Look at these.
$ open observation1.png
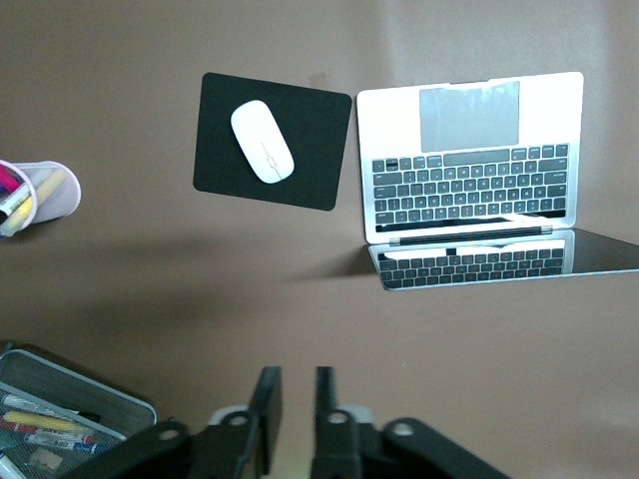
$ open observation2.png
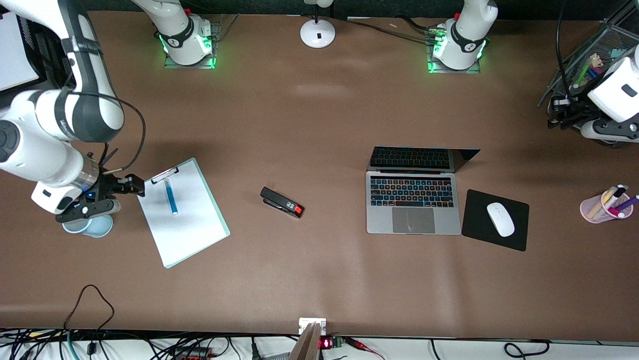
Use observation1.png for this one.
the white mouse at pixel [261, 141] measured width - 5.7 cm
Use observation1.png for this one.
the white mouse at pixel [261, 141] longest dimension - 11.2 cm
